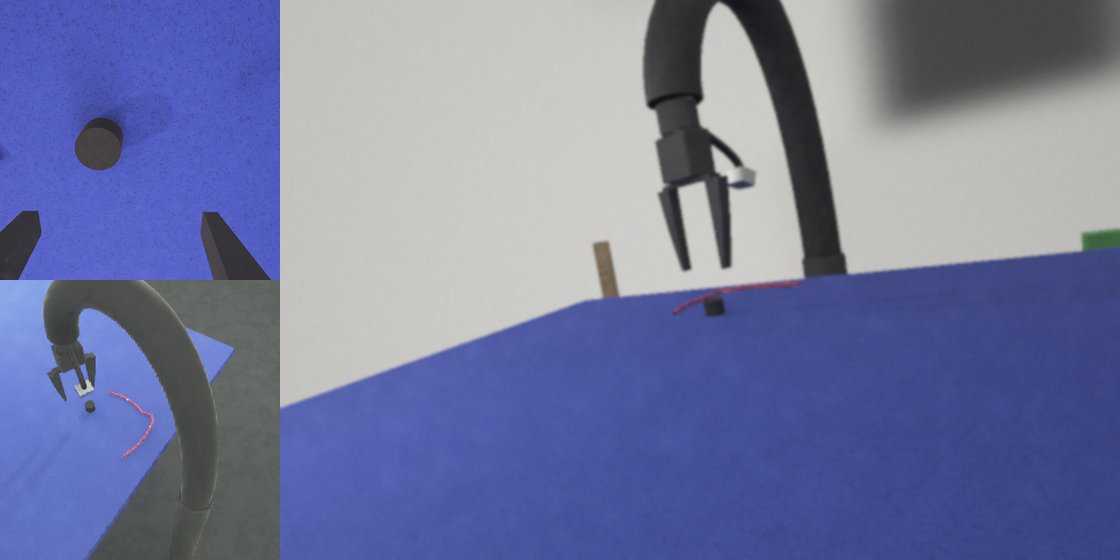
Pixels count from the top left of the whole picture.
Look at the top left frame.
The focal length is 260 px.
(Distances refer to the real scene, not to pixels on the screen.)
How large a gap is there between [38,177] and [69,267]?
9.1cm

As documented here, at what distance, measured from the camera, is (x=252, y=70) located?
0.557ft

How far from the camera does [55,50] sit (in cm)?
16.5

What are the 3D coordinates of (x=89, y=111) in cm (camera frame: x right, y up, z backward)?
(-3.5, 2.0, -17.9)

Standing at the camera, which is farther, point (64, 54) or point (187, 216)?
point (187, 216)

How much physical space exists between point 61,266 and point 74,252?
0.021 m

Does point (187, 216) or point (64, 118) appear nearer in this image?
point (64, 118)

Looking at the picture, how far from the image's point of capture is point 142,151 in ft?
0.624

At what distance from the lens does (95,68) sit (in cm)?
16.9

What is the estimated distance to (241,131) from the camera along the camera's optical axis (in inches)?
7.27

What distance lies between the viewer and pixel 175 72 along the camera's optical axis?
17.0 cm

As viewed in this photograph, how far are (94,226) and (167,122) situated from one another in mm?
106

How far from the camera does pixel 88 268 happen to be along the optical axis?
230mm

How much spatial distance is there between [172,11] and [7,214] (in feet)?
0.635

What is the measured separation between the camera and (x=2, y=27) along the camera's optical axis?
16.0 cm

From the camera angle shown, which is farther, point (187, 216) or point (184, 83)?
point (187, 216)

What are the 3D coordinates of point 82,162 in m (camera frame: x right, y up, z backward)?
(-0.037, -0.014, -0.168)
